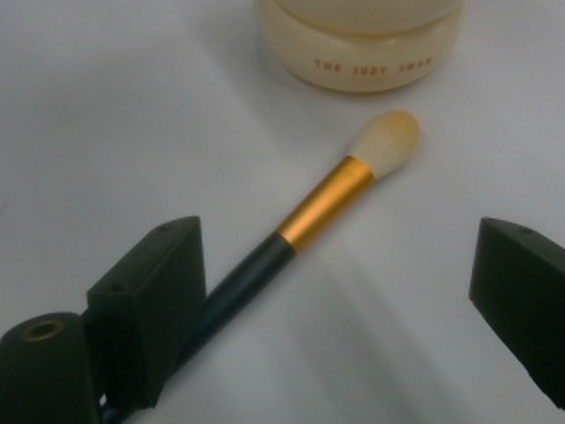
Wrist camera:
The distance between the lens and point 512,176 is 16.3 cm.
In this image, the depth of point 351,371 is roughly 13.0 cm.
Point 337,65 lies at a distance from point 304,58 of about 1.5 cm.
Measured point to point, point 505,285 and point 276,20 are 14.5 cm apart.
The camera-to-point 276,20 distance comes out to 17.3 cm.
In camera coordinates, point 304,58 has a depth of 17.2 cm.
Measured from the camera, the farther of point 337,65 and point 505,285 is point 337,65.
